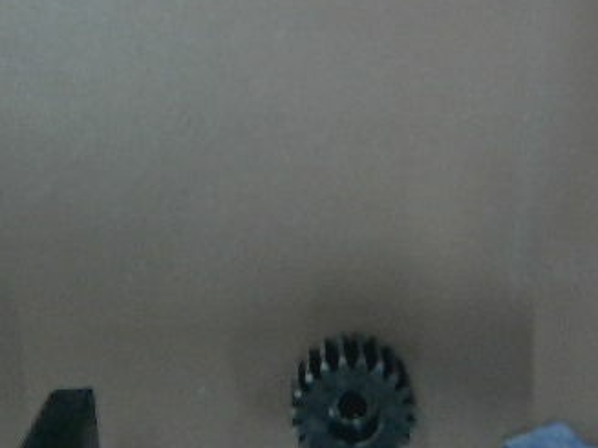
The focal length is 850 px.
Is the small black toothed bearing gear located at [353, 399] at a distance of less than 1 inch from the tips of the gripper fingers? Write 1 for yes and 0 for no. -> 1
